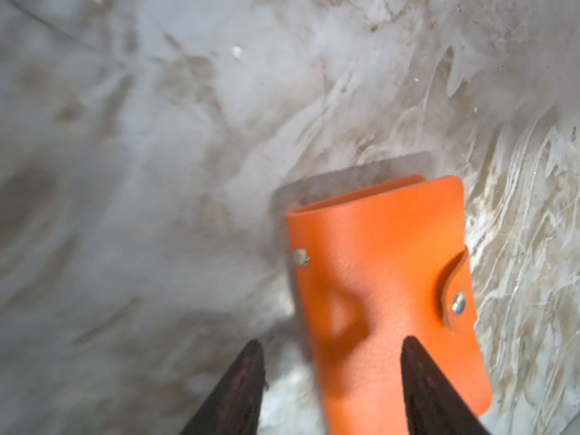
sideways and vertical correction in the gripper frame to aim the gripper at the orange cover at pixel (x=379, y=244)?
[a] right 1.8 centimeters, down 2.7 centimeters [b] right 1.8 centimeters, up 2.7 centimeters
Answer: [b] right 1.8 centimeters, up 2.7 centimeters
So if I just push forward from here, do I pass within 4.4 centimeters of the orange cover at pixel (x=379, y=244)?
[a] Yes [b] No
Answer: [a] Yes
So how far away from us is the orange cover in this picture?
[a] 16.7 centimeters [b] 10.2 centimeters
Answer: [b] 10.2 centimeters
